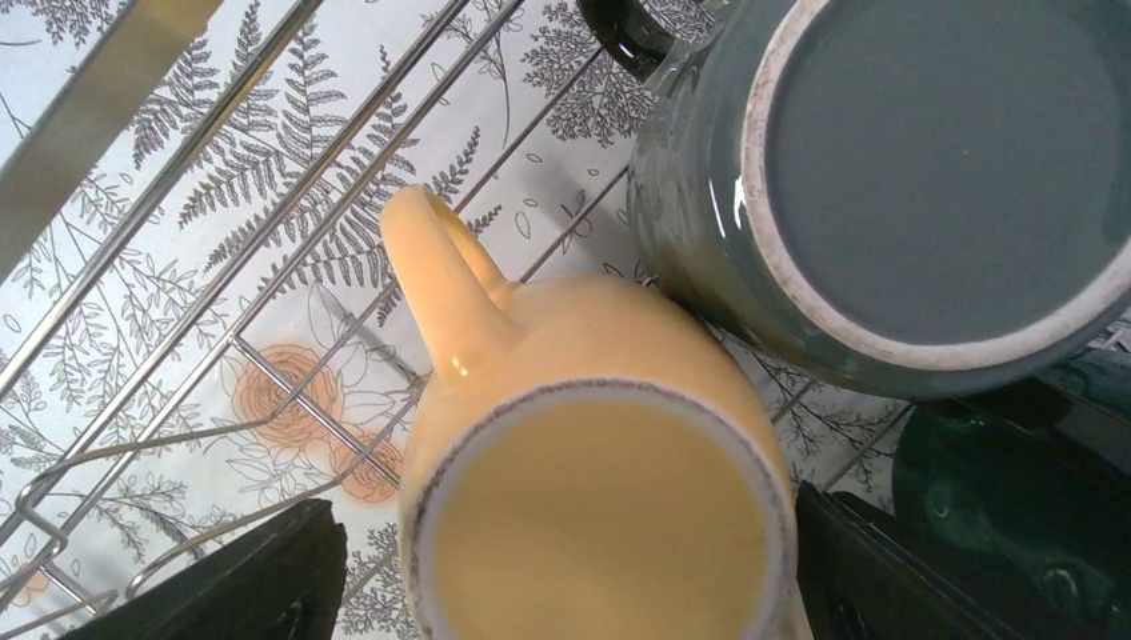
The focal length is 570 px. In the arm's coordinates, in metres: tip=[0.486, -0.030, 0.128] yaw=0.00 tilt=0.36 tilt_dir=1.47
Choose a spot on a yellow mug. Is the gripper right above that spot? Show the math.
Yellow mug: pixel (599, 526)
Where the gripper would land: (579, 528)
Offset right in the image ≈ 0.003 m
Offset up in the image ≈ 0.007 m
Image right, in the arm's axes = (cos(yaw), sin(yaw)) = (cos(0.00), sin(0.00)) = (1.000, 0.000)
Image up, in the arm's axes = (-sin(yaw), cos(yaw)) = (0.000, 1.000)
Move = offset right * image right + offset up * image up = 0.003 * (1.000, 0.000) + 0.007 * (0.000, 1.000) = (0.003, 0.007) m
New position = tip + move = (0.486, -0.030) + (0.003, 0.007) = (0.489, -0.023) m
Distance to move = sqrt(0.003^2 + 0.007^2) = 0.008 m
Lined up (within 0.02 m)? 0.008 < 0.02, so yes
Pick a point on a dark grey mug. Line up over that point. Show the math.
Dark grey mug: pixel (882, 167)
Where the gripper would land: (579, 528)
Offset right in the image ≈ 0.049 m
Offset up in the image ≈ 0.059 m
Image right, in the arm's axes = (cos(yaw), sin(yaw)) = (cos(0.00), sin(0.00)) = (1.000, 0.000)
Image up, in the arm's axes = (-sin(yaw), cos(yaw)) = (0.000, 1.000)
Move = offset right * image right + offset up * image up = 0.049 * (1.000, 0.000) + 0.059 * (0.000, 1.000) = (0.049, 0.059) m
New position = tip + move = (0.486, -0.030) + (0.049, 0.059) = (0.535, 0.029) m
Distance to move = sqrt(0.049^2 + 0.059^2) = 0.077 m
Lined up before the move (within 0.02 m)? 0.077 >= 0.02, so no
